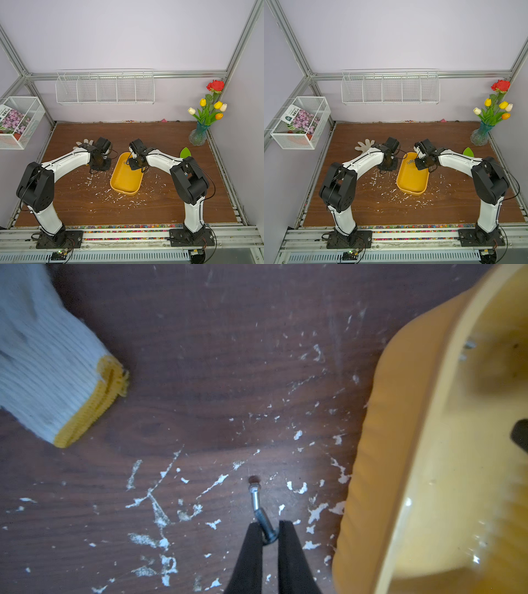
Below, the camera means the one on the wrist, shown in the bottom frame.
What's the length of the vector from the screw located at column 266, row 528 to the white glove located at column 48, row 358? ~16.1 centimeters
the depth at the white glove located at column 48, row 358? ~11.3 centimeters
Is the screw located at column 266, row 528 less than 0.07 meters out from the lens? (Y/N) N
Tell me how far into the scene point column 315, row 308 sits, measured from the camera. ~12.3 centimeters
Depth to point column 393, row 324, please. ~12.8 centimeters
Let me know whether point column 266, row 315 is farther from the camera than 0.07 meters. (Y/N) Y
